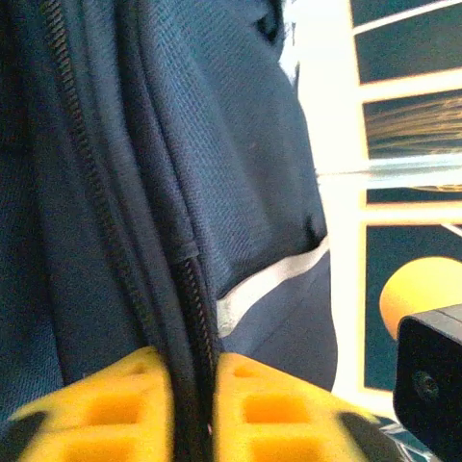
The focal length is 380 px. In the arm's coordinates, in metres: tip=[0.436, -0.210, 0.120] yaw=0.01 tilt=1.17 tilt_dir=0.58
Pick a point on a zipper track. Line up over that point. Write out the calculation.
Zipper track: at (55, 14)
Spot straight below the gripper: (51, 350)
Offset right in the picture: about -0.035 m
Offset up in the picture: about 0.074 m
Picture right, in the arm's axes = (cos(yaw), sin(yaw)) = (cos(0.01), sin(0.01)) = (1.000, 0.010)
Picture up, in the arm's axes = (-sin(yaw), cos(yaw)) = (-0.010, 1.000)
Move = offset right * picture right + offset up * picture up = -0.035 * (1.000, 0.010) + 0.074 * (-0.010, 1.000) = (-0.036, 0.074) m
Goal = tip + move = (0.436, -0.210) + (-0.036, 0.074) = (0.400, -0.136) m
Length of the move = sqrt((-0.036)^2 + 0.074^2) = 0.082 m
Lined up before moving (within 0.02 m)? 0.082 >= 0.02, so no
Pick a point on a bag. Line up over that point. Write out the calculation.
Bag: at (98, 194)
Spot straight below the gripper: (51, 350)
Offset right in the picture: about -0.024 m (measured in the arm's xy plane; from this camera angle, the point appears right of the landing spot)
Offset up in the picture: about 0.041 m
Picture right, in the arm's axes = (cos(yaw), sin(yaw)) = (cos(0.01), sin(0.01)) = (1.000, 0.010)
Picture up, in the arm's axes = (-sin(yaw), cos(yaw)) = (-0.010, 1.000)
Move = offset right * picture right + offset up * picture up = -0.024 * (1.000, 0.010) + 0.041 * (-0.010, 1.000) = (-0.024, 0.041) m
Goal = tip + move = (0.436, -0.210) + (-0.024, 0.041) = (0.412, -0.169) m
Length of the move = sqrt((-0.024)^2 + 0.041^2) = 0.048 m
Lined up before moving (within 0.02 m)? 0.048 >= 0.02, so no
